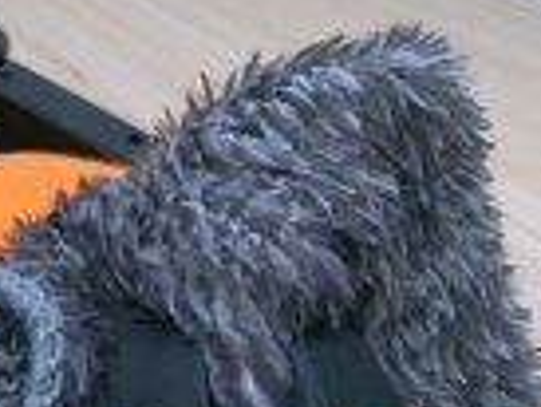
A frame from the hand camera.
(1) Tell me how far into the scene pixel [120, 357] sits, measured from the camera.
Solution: 3.3 inches.
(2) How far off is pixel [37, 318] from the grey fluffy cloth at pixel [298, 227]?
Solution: 1.2 inches.
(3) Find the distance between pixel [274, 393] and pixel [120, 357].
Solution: 0.6 inches.
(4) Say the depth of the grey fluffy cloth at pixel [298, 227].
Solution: 3.7 inches.
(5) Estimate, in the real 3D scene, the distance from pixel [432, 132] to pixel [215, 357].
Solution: 1.4 inches.
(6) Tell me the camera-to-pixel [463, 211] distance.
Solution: 4.2 inches.
